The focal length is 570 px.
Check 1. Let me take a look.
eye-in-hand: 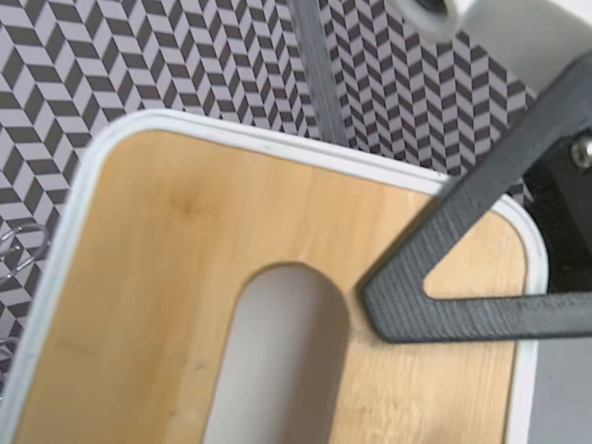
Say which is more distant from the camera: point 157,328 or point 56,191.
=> Point 56,191
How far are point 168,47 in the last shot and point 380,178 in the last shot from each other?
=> Approx. 63.8 cm
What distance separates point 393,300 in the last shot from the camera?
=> Approx. 12.6 cm
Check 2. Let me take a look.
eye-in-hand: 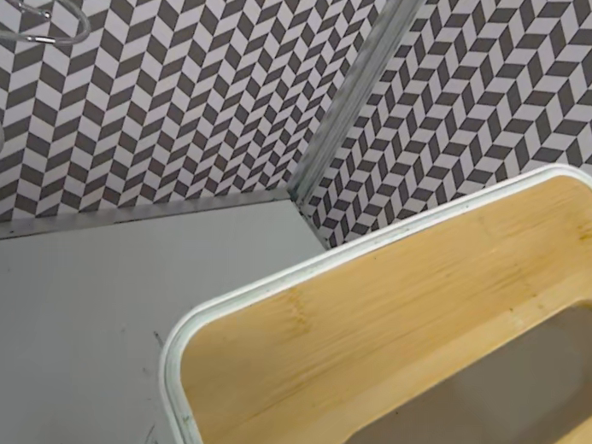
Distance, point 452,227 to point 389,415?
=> Approx. 6.3 cm
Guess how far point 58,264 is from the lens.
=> Approx. 65.3 cm
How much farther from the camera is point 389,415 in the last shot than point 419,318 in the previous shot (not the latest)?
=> 4.1 cm
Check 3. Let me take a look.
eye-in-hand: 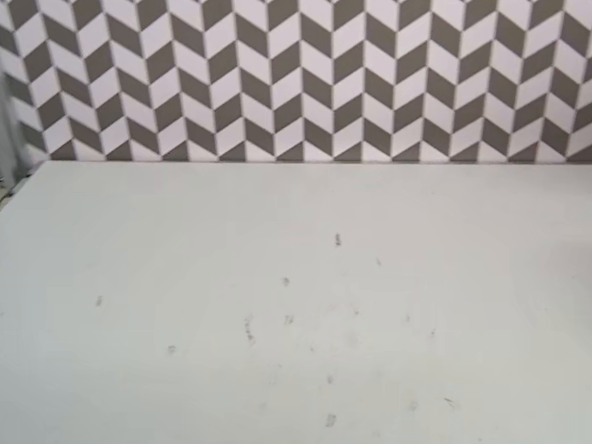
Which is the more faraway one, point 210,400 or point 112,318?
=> Point 112,318
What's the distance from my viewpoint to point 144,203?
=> Approx. 43.4 cm
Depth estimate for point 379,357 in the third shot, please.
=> Approx. 30.5 cm
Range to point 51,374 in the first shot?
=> Approx. 13.0 cm
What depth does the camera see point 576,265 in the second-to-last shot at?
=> Approx. 20.2 cm
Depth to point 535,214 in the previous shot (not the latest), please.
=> Approx. 20.6 cm
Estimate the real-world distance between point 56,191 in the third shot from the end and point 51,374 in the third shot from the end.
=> Approx. 58.1 cm
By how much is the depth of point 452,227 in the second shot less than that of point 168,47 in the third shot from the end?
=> 51.8 cm
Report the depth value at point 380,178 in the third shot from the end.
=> Approx. 13.3 cm
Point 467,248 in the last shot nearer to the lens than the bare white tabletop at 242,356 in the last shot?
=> No
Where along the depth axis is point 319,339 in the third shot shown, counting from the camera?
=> Approx. 31.6 cm
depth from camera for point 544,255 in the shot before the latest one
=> Approx. 20.1 cm
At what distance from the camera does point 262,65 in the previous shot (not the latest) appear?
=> Approx. 72.5 cm
